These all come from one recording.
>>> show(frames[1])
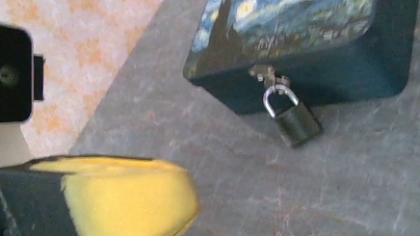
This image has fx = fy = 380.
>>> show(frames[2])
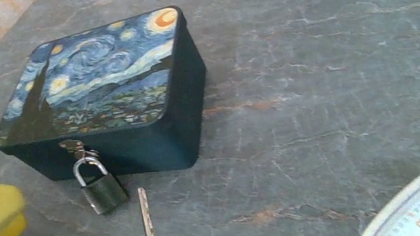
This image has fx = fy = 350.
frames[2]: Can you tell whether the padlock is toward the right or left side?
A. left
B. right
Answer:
A
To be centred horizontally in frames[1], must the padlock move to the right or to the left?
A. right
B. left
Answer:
B
